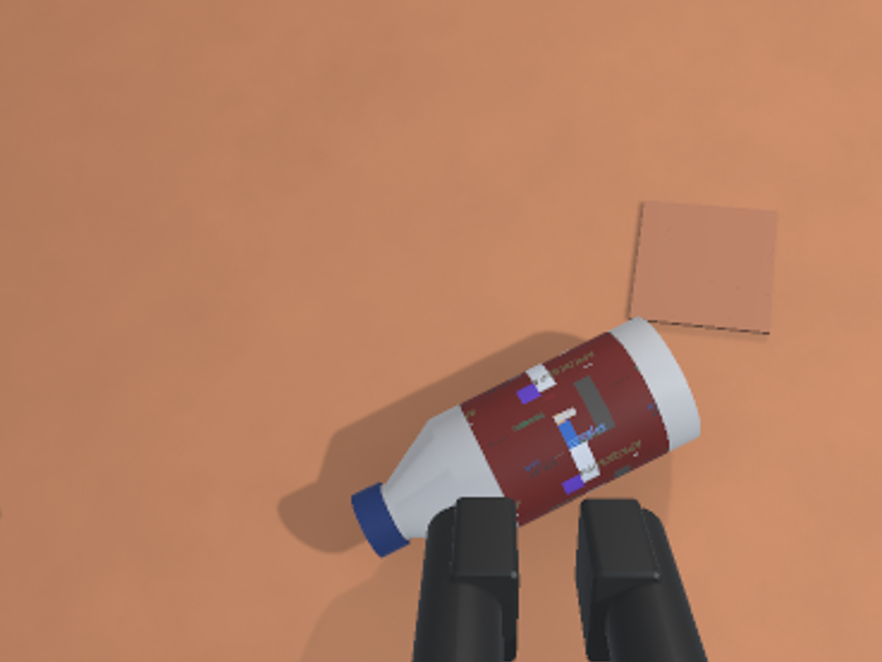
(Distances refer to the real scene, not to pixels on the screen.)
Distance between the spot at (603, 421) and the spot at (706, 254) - 12.8 centimeters
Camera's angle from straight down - 26°
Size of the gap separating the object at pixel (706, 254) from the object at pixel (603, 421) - 2.2 centimeters
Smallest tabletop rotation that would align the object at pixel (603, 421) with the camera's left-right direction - 24°
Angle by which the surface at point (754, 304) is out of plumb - 90°
